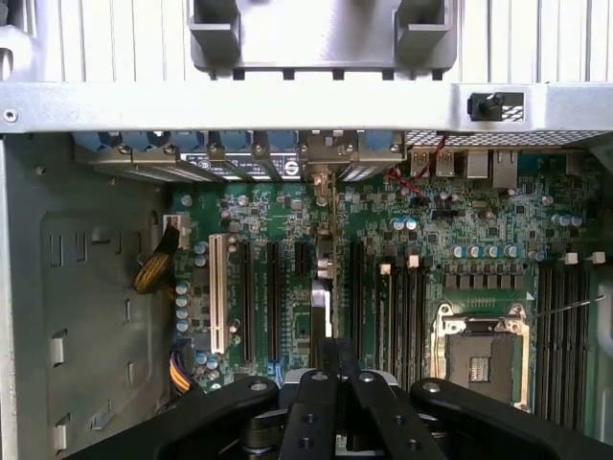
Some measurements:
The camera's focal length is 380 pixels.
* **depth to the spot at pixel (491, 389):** 0.286 m
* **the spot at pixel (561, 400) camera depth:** 0.287 m
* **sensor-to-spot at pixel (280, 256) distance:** 0.278 m
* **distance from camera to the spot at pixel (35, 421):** 0.148 m
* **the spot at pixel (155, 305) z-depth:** 0.264 m
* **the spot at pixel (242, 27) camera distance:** 0.287 m
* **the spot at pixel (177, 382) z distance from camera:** 0.248 m
